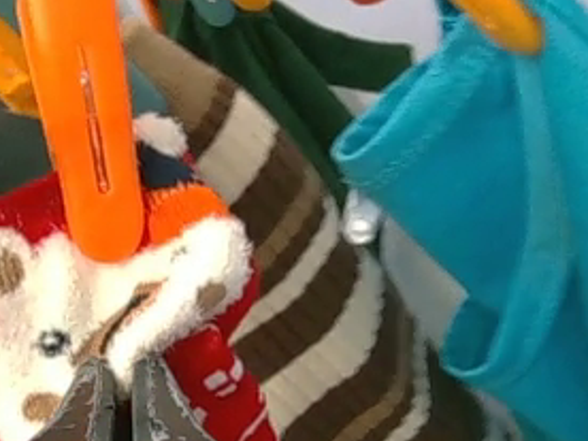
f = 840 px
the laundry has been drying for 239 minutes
Less than 3 inches from the camera: is that where pixel (92, 224) is?
Answer:
no
Can you tell if the pin near (88, 88) is more than 2 inches away from the camera?
Answer:
yes
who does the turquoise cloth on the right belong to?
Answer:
can't tell from the photo
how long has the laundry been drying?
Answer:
it's been drying for 239 minutes.
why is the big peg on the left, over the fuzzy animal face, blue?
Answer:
it isn't blue, that peg is orange.
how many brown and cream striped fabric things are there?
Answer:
just one
